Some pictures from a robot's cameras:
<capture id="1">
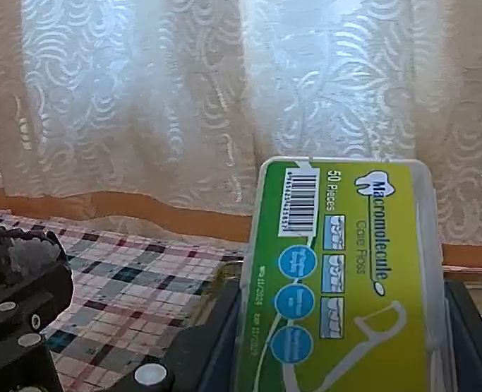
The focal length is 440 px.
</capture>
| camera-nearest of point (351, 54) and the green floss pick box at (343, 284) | the green floss pick box at (343, 284) |
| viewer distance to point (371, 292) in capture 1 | 9.8 cm |
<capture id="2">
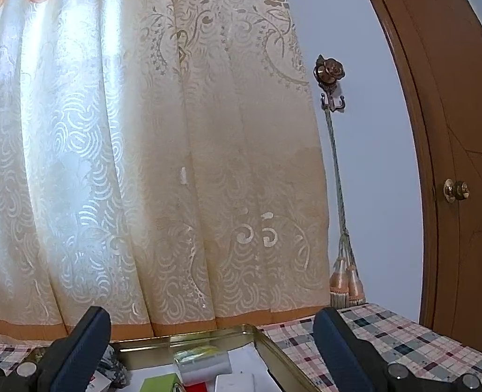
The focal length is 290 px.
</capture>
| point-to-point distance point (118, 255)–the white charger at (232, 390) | 25.8 cm |
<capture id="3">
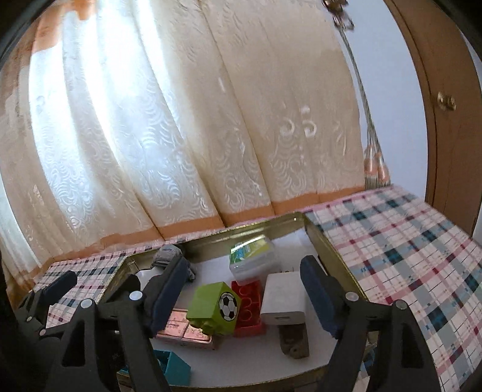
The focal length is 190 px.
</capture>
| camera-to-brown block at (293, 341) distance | 11.3 cm |
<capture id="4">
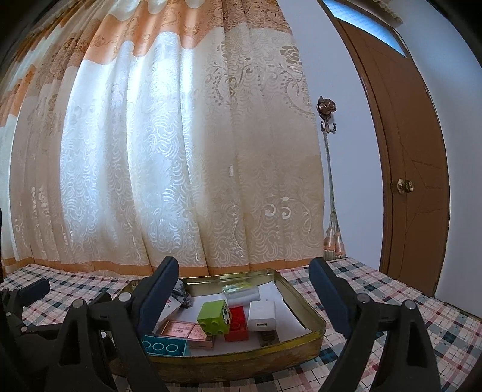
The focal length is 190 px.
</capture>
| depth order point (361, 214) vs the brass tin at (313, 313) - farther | point (361, 214) |
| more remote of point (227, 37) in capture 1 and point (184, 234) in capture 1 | point (184, 234) in capture 1 |
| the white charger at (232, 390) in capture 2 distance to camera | 20.7 cm |
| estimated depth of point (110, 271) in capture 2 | 37.7 cm |
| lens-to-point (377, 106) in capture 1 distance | 34.2 cm |
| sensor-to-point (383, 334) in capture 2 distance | 34.8 cm |
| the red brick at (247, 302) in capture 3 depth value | 16.0 cm |
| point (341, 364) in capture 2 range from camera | 8.1 cm |
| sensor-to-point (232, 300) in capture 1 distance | 10.5 cm |
